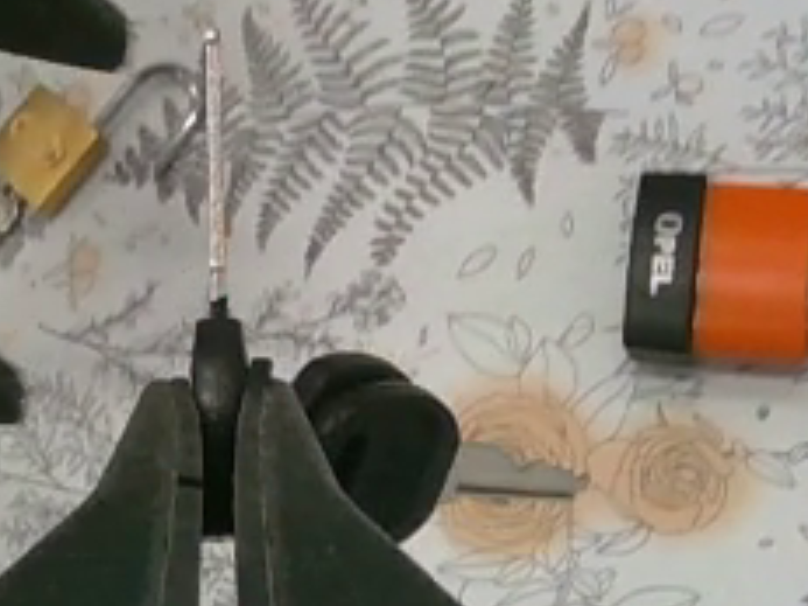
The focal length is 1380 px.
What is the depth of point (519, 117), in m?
0.38
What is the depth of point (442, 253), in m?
0.38
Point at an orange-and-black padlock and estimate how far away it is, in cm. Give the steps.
Pixel: (722, 260)
Edge pixels: (785, 366), (801, 191)
Span in pixels = sqrt((801 - 785)^2 + (366 - 191)^2) = 176 px
Physical span ≈ 4.1 cm
Distance from the camera = focal length * physical span / span in pixels = 1380 * 4.1 / 176 = 32.1 cm
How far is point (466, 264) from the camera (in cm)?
37.5
